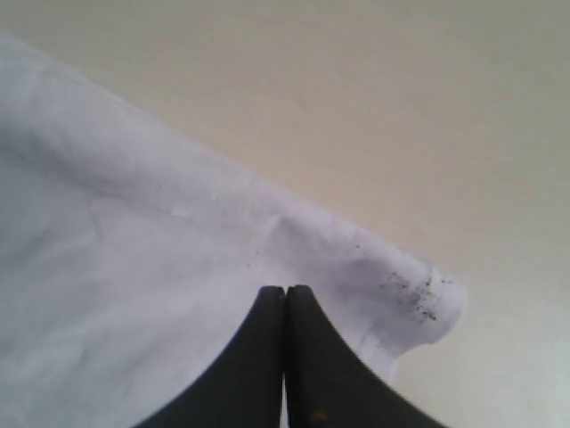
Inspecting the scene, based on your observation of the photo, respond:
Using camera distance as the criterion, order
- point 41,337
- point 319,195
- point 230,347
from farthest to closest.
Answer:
1. point 319,195
2. point 41,337
3. point 230,347

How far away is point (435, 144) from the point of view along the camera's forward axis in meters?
0.212

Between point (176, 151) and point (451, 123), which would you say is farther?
point (451, 123)

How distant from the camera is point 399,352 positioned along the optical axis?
0.614ft

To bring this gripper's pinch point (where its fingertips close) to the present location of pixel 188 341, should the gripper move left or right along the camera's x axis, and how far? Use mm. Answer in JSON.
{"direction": "left", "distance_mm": 35}

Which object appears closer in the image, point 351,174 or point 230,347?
point 230,347

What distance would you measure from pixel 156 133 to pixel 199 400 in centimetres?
12.7

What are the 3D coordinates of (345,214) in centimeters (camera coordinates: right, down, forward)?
(2.7, 0.8, 19.3)

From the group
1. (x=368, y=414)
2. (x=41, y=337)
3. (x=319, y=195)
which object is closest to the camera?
(x=368, y=414)

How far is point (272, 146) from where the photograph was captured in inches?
7.41

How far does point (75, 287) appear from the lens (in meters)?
0.157

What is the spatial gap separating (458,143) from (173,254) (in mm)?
145

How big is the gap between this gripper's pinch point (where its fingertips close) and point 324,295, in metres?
0.067

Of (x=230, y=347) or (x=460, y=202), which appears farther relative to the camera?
(x=460, y=202)

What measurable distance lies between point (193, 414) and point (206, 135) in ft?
0.433

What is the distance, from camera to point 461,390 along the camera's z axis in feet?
0.639

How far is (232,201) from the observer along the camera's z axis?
0.587 ft

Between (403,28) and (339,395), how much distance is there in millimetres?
194

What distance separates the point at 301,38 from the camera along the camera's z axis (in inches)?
7.90

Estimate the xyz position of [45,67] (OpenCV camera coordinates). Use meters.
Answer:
(-0.088, -0.048, 0.165)

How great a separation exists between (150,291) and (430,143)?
0.469ft

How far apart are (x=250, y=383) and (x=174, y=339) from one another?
0.101 m

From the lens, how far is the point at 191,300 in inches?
6.62

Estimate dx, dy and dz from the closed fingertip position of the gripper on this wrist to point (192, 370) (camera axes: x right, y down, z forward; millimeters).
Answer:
(-33, 33, 44)

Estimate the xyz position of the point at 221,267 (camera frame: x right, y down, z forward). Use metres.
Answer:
(-0.025, 0.028, 0.173)

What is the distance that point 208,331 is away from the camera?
168 millimetres

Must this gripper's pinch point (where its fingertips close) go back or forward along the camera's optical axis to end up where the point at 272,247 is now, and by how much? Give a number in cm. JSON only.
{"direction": "forward", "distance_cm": 6.0}
